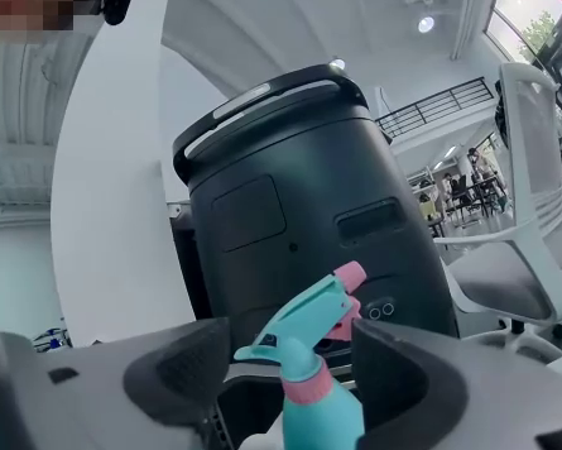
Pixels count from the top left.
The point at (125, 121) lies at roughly 35.6 cm from the camera.
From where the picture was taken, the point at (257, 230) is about 37.2 cm away.
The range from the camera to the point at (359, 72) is 412.3 cm.
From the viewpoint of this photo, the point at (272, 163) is 37.2 cm away.
